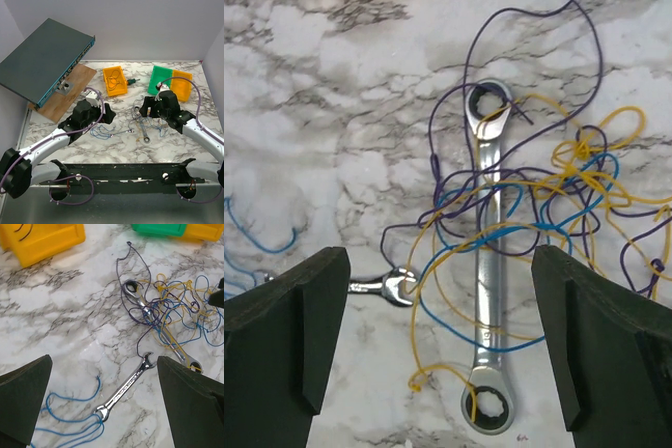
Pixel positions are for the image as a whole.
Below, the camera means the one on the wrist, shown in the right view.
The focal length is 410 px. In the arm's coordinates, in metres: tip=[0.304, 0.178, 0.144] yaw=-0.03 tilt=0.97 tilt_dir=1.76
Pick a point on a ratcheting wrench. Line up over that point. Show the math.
Ratcheting wrench: at (487, 251)
Spot straight below the gripper: (505, 242)
Error right in the image ≈ -0.012 m
Error up in the image ≈ -0.005 m
Image right, in the arm's axes = (cos(yaw), sin(yaw)) = (cos(-0.03), sin(-0.03)) = (1.000, -0.030)
Image up, in the arm's axes = (-sin(yaw), cos(yaw)) = (0.030, 1.000)
Move = error right × image right + error up × image up = -0.012 × (1.000, -0.030) + (-0.005) × (0.030, 1.000) = (-0.012, -0.005) m
Target = tip + move = (0.304, 0.178) + (-0.012, -0.005) = (0.292, 0.173) m
Distance to move = √((-0.012)² + (-0.005)²) = 0.013 m
Lined up to begin with (within 0.02 m)? 0.013 < 0.02, so yes
